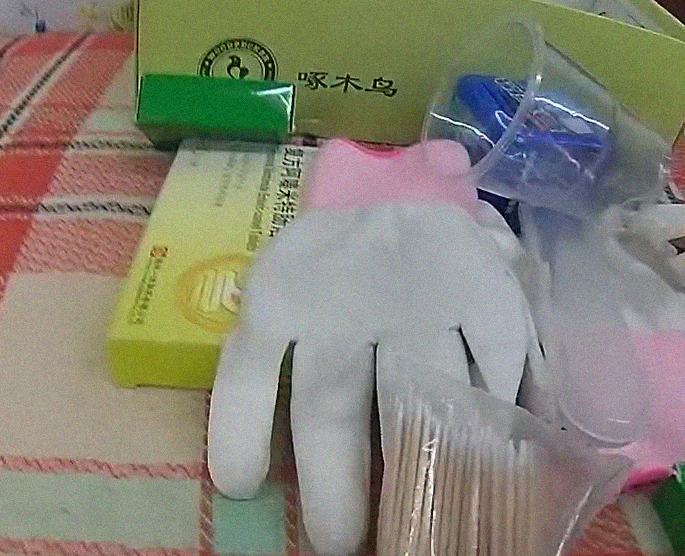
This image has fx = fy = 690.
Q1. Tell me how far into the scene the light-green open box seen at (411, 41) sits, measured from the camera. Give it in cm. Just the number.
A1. 29.8

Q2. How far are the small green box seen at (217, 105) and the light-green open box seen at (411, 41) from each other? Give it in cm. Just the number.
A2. 9.4

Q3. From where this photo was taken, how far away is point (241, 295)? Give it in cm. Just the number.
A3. 20.6

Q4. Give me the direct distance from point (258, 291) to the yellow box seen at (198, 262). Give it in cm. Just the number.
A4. 3.2

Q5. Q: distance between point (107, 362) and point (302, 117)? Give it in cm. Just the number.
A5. 16.3

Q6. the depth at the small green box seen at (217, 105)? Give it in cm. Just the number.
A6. 26.2

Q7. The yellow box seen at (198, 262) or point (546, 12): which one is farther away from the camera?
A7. point (546, 12)

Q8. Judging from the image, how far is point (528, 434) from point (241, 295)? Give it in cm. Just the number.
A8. 9.8

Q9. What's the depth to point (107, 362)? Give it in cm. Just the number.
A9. 20.9

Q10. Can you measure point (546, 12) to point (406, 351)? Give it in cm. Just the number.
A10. 19.5

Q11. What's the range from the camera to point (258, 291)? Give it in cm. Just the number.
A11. 20.2

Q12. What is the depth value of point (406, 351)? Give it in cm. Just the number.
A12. 17.6

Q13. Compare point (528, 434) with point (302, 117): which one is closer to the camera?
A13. point (528, 434)

